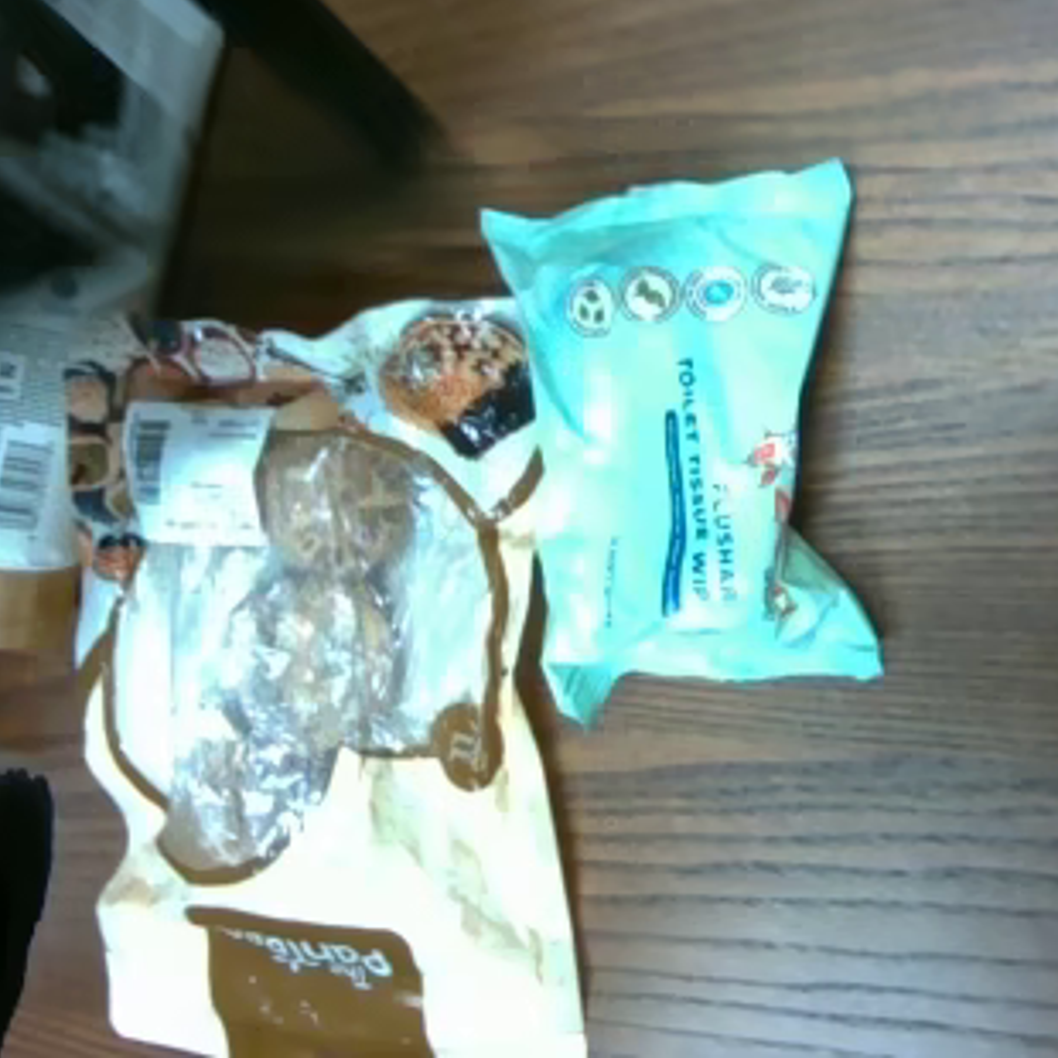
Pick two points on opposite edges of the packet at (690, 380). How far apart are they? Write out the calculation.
Real size ≈ 11.8 cm
Edge pixels: (663, 185), (732, 675)
Size in pixels = √((732 - 663)² + (675 - 185)²) = 495 px
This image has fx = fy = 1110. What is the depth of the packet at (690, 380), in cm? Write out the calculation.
Depth = focal length · real size / size in pixels = 1110 · 11.8 / 495 = 26.5 cm
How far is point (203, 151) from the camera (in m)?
0.340
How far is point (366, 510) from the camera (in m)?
0.289
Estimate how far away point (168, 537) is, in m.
0.316
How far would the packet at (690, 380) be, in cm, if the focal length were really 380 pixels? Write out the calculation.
Depth = focal length · real size / size in pixels = 380 · 11.8 / 495 = 9.1 cm
